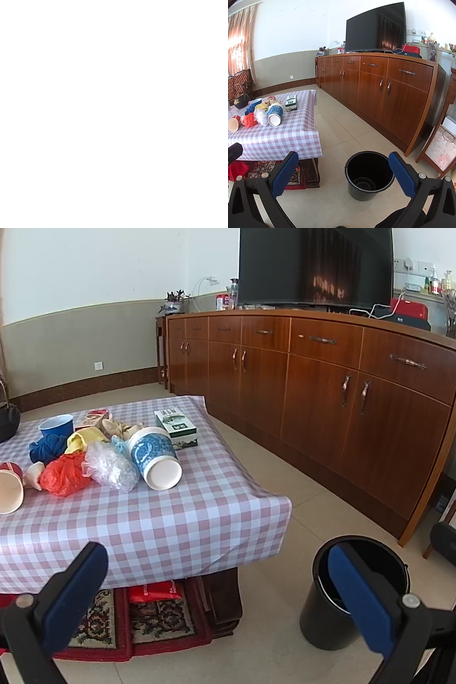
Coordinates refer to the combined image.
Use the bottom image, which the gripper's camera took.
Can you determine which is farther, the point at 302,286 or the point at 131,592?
the point at 302,286

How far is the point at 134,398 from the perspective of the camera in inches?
94.19

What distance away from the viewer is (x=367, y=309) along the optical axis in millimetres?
879

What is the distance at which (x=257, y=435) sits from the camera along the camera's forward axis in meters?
1.523

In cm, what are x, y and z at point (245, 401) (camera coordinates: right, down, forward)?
(10.4, -32.2, 153.5)

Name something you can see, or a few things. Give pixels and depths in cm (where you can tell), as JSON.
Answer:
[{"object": "TV", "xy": [313, 249]}, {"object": "blue-patterned paper cup", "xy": [154, 453], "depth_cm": 35.2}, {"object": "clear plastic bag", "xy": [111, 465]}, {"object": "red plastic bag", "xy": [67, 474], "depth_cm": 33.5}, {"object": "red paper cup", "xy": [5, 487], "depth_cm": 29.4}, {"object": "blue bowl", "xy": [56, 425]}]

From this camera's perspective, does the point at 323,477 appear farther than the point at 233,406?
No

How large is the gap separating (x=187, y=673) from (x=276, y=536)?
431 millimetres

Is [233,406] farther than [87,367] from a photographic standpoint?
No

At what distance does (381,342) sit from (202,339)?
1.326m

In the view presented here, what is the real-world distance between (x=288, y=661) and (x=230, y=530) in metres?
0.459

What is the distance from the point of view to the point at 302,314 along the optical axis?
1002mm

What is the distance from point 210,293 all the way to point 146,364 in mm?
1082

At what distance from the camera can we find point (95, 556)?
0.298ft

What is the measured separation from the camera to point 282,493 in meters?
1.136

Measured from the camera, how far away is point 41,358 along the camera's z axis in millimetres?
2073

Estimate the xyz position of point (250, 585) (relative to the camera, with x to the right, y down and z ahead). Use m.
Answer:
(0.071, 0.384, 0.716)

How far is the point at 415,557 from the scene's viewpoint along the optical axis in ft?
2.536
